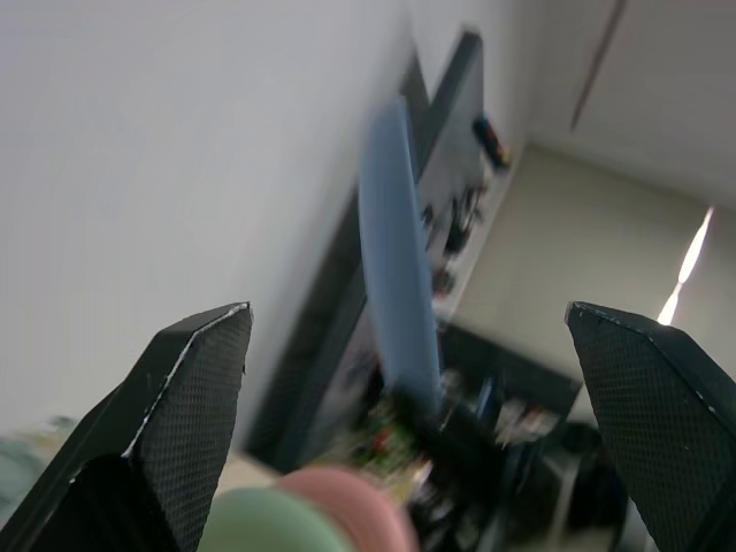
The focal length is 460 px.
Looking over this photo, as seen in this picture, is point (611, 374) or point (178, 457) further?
point (611, 374)

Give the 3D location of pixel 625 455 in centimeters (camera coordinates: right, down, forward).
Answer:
(4.8, 3.3, 8.3)

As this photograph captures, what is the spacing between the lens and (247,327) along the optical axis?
10.0 centimetres

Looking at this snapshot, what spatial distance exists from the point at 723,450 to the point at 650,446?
1.5cm

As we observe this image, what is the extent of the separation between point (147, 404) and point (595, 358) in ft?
0.28

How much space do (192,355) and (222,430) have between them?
0.02 m

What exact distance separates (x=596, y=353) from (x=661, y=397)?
0.073 ft

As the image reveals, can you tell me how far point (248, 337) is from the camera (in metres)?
0.10

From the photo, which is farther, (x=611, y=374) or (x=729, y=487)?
(x=611, y=374)

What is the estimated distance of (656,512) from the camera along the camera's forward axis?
74 mm

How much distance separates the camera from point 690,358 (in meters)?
0.07

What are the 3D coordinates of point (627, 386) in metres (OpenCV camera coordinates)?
(0.047, 0.019, 0.080)

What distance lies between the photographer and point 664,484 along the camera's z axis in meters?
0.07

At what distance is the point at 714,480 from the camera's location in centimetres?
6.3

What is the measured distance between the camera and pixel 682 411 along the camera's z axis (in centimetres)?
6.7

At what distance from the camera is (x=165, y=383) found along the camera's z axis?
0.07 m

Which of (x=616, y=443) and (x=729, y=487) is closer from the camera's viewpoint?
(x=729, y=487)

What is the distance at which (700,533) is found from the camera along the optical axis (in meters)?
0.07

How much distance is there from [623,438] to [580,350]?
0.02 meters

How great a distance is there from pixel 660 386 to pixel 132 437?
7.8 cm

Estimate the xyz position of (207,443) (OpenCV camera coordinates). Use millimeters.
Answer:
(-27, 28, 77)
